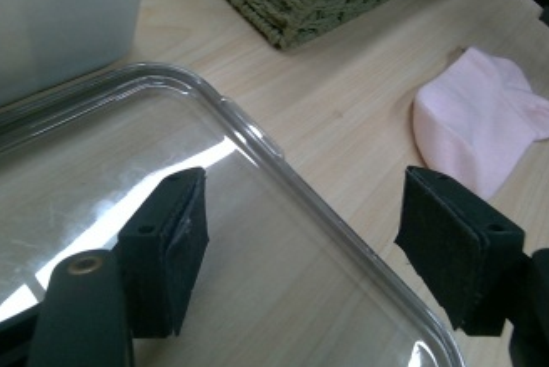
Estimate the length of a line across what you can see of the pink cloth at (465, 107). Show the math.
Real span ≈ 7.8 cm
Edges: (436, 77), (516, 161)
Span in the image = √((516 - 436)² + (161 - 77)²) = 116 px
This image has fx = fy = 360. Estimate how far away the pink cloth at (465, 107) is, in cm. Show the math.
Depth = focal length · real span / span in the image = 360 · 7.8 / 116 = 24.2 cm
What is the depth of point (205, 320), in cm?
12.7
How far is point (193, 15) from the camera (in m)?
0.201
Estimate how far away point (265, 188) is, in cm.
16.2
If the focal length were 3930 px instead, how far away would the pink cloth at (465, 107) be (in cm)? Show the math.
Depth = focal length · real span / span in the image = 3930 · 7.8 / 116 = 264.3 cm
